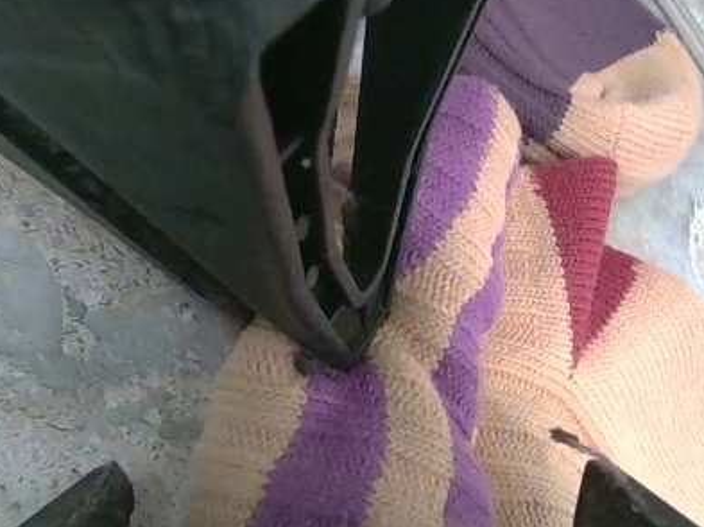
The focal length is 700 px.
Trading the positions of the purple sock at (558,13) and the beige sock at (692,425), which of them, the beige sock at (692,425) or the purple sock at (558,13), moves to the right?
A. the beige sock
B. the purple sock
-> B
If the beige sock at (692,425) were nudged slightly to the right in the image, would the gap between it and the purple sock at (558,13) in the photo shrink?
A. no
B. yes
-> A
